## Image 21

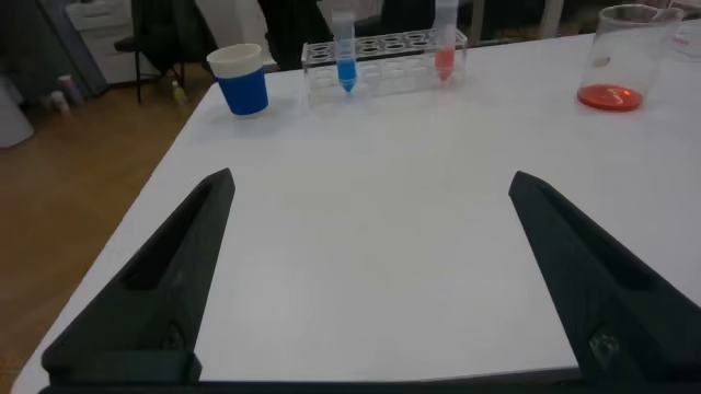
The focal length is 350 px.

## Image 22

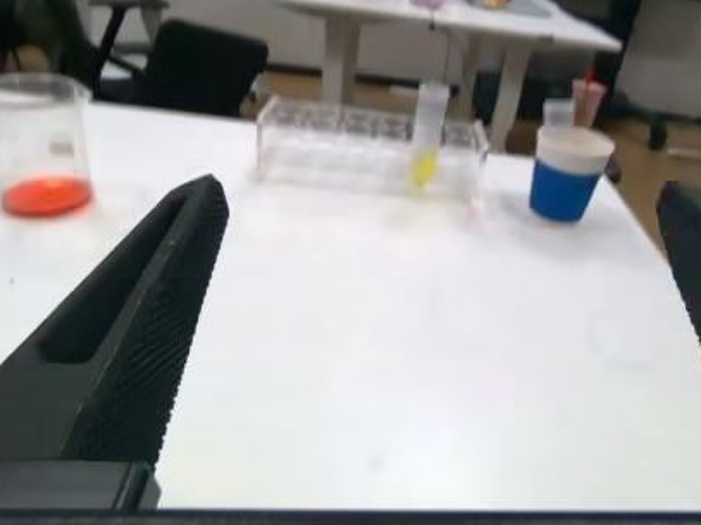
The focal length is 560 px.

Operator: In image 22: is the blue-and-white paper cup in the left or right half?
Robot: Right
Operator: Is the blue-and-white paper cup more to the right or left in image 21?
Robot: Left
